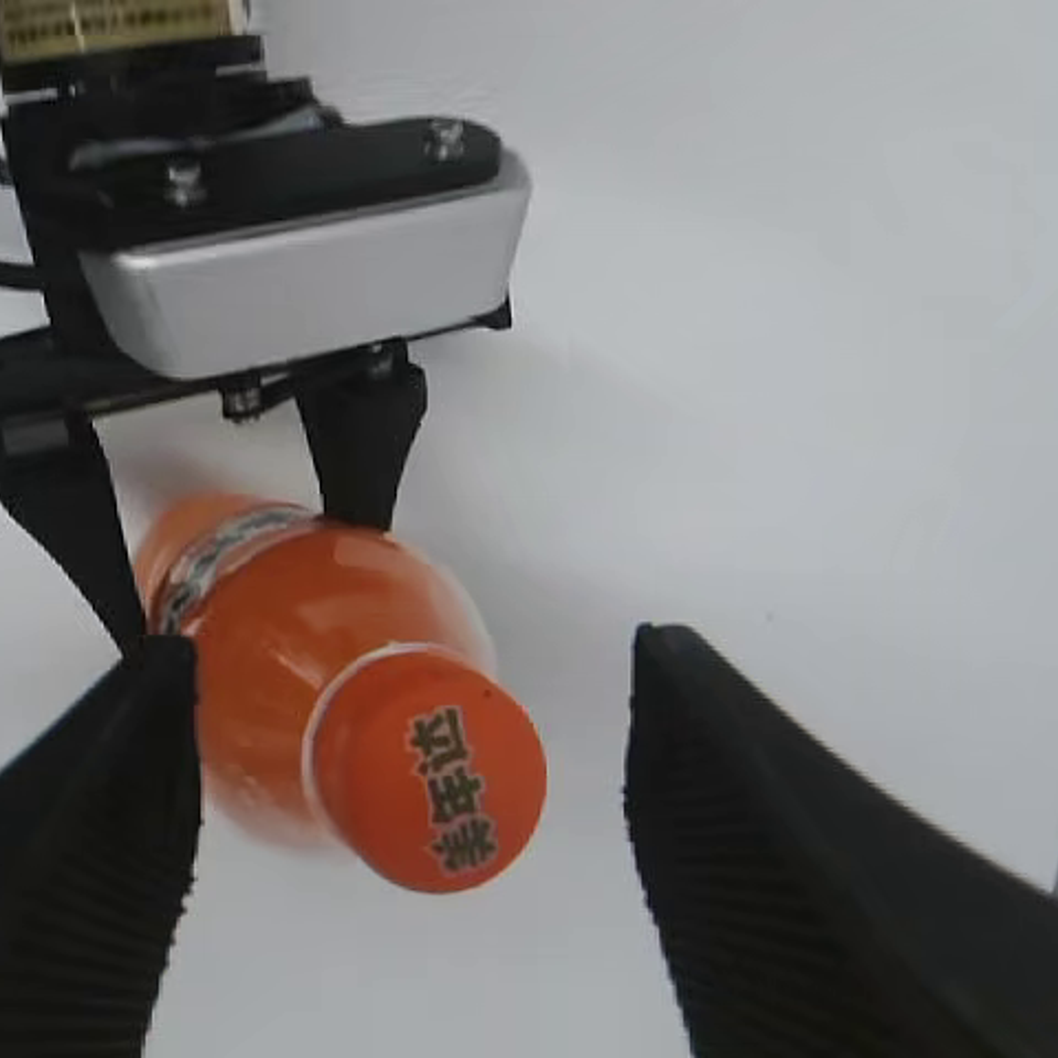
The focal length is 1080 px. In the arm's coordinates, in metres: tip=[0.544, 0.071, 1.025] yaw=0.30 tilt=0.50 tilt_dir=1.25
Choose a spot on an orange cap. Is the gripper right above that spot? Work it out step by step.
Orange cap: at (424, 761)
Going straight down, the gripper lands at: (338, 655)
Offset right in the image ≈ 0.008 m
Offset up in the image ≈ -0.012 m
Image right, in the arm's axes = (cos(yaw), sin(yaw)) = (cos(0.30), sin(0.30)) = (0.955, 0.296)
Image up, in the arm's axes = (-sin(yaw), cos(yaw)) = (-0.296, 0.955)
Move = offset right · image right + offset up · image up = 0.008 · (0.955, 0.296) + (-0.012) · (-0.296, 0.955) = (0.011, -0.009) m
New position = tip + move = (0.544, 0.071) + (0.011, -0.009) = (0.555, 0.062) m
Distance to move = √(0.011² + (-0.009)²) = 0.014 m
Lined up (within 0.02 m)? 0.014 < 0.02, so yes
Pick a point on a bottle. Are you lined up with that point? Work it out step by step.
Bottle: at (355, 726)
Going straight down, the gripper lands at: (338, 655)
Offset right in the image ≈ 0.000 m
Offset up in the image ≈ -0.007 m
Image right, in the arm's axes = (cos(yaw), sin(yaw)) = (cos(0.30), sin(0.30)) = (0.955, 0.296)
Image up, in the arm's axes = (-sin(yaw), cos(yaw)) = (-0.296, 0.955)
Move = offset right · image right + offset up · image up = 0.000 · (0.955, 0.296) + (-0.007) · (-0.296, 0.955) = (0.002, -0.007) m
New position = tip + move = (0.544, 0.071) + (0.002, -0.007) = (0.546, 0.064) m
Distance to move = √(0.002² + (-0.007)²) = 0.007 m
Lined up (within 0.02 m)? 0.007 < 0.02, so yes
